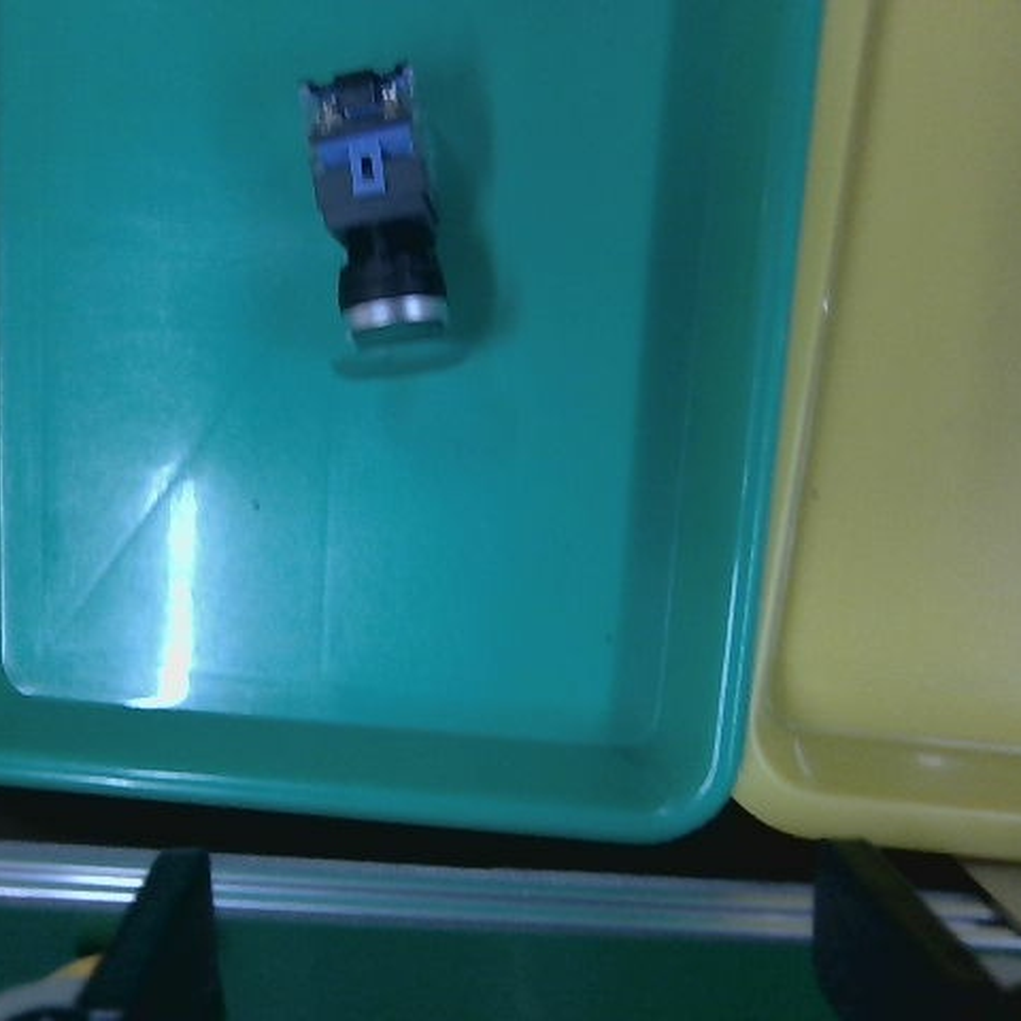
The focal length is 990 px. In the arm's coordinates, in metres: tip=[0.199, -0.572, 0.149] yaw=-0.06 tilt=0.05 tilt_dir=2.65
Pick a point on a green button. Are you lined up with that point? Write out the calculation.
Green button: at (375, 203)
Going straight down, the gripper lands at: (497, 655)
Error right in the image ≈ -0.030 m
Error up in the image ≈ 0.126 m
Image right, in the arm's axes = (cos(yaw), sin(yaw)) = (cos(-0.06), sin(-0.06)) = (0.998, -0.060)
Image up, in the arm's axes = (-sin(yaw), cos(yaw)) = (0.060, 0.998)
Move = error right × image right + error up × image up = -0.030 × (0.998, -0.060) + 0.126 × (0.060, 0.998) = (-0.022, 0.128) m
New position = tip + move = (0.199, -0.572) + (-0.022, 0.128) = (0.177, -0.444) m
Length of the move = √((-0.022)² + 0.128²) = 0.130 m
Lined up (within 0.02 m)? 0.130 ≥ 0.02, so no
